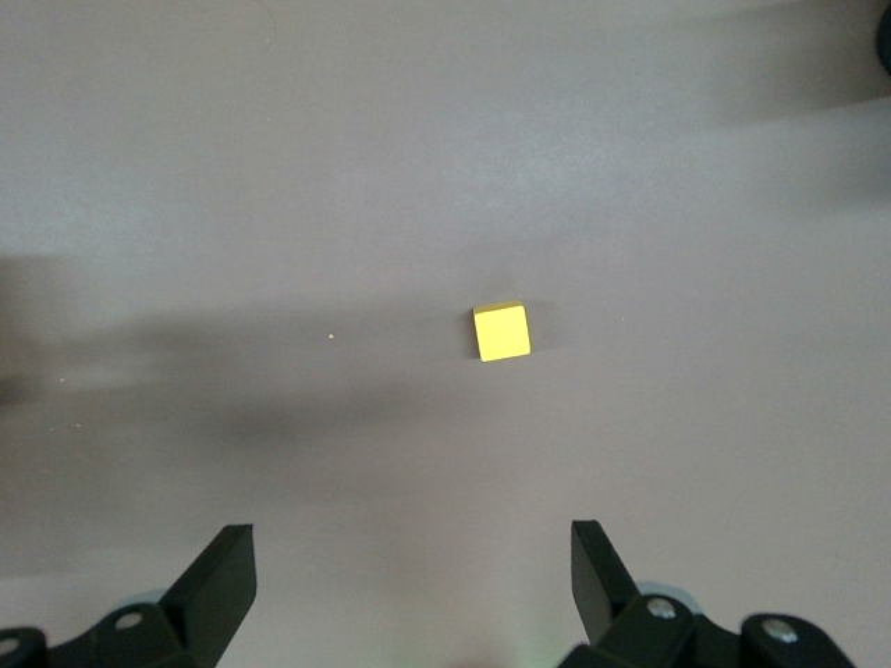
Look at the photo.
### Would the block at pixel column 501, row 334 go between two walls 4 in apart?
yes

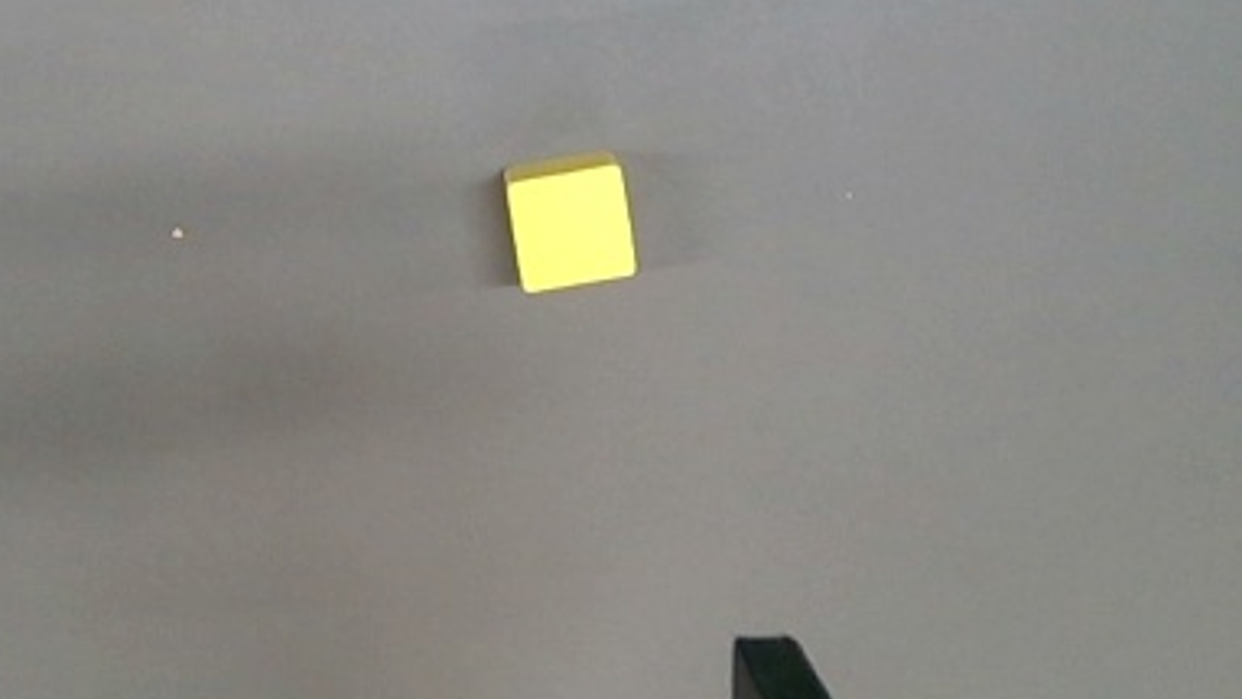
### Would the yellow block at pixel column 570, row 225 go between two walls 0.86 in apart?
no

